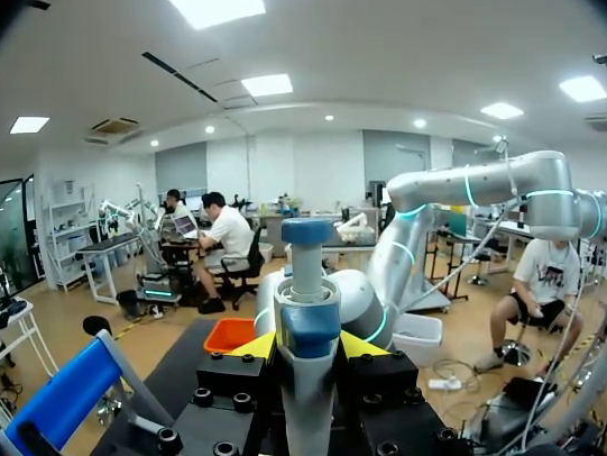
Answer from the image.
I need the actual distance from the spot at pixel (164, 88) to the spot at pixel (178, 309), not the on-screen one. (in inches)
Approximately 105 inches
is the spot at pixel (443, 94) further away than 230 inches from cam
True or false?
False
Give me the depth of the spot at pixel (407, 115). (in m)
Approximately 3.69 meters
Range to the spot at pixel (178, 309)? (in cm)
Approximately 229 centimeters
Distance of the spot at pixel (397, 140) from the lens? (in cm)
Approximately 510 centimeters
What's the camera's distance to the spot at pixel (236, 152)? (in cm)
Approximately 517 centimeters
